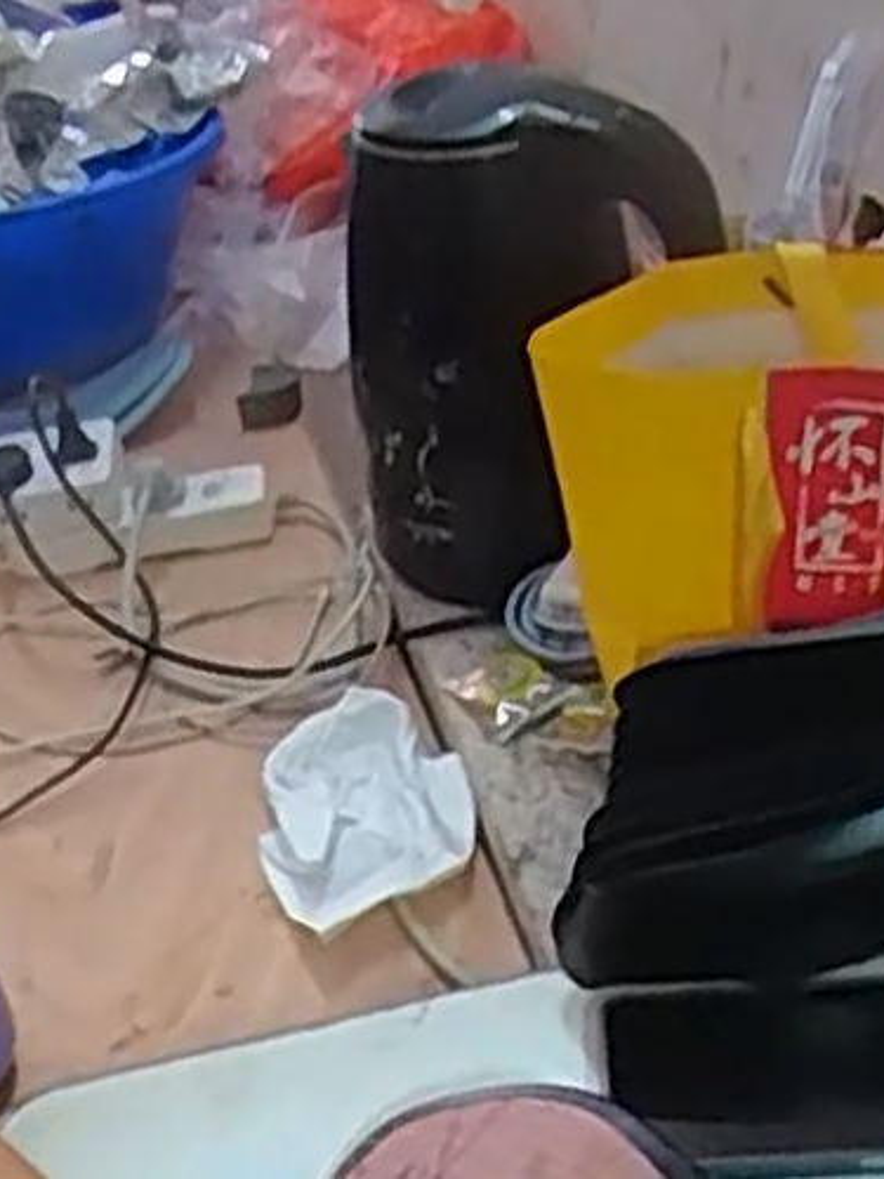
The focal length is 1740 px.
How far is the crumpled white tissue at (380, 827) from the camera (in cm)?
81.4
